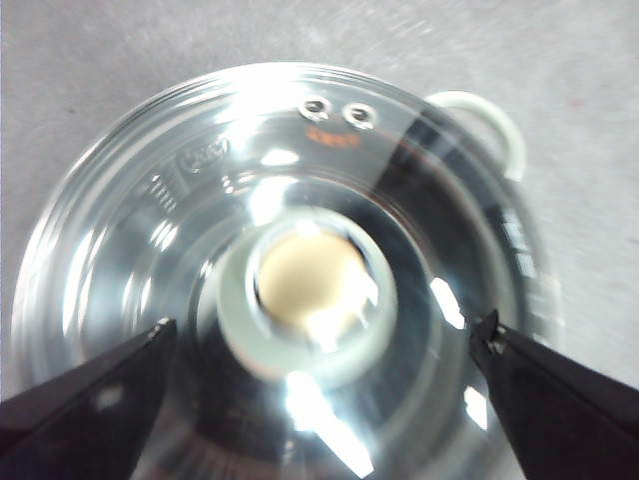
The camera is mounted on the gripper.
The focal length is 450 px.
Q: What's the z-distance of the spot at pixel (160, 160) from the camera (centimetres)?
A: 23.5 cm.
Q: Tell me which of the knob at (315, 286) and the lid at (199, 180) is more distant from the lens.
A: The lid.
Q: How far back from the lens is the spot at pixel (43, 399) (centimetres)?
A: 8.5 cm.
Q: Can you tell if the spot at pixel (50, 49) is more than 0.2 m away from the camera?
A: Yes.
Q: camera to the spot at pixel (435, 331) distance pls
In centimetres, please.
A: 29.7 cm.
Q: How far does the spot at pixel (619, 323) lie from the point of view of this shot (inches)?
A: 14.8 in.
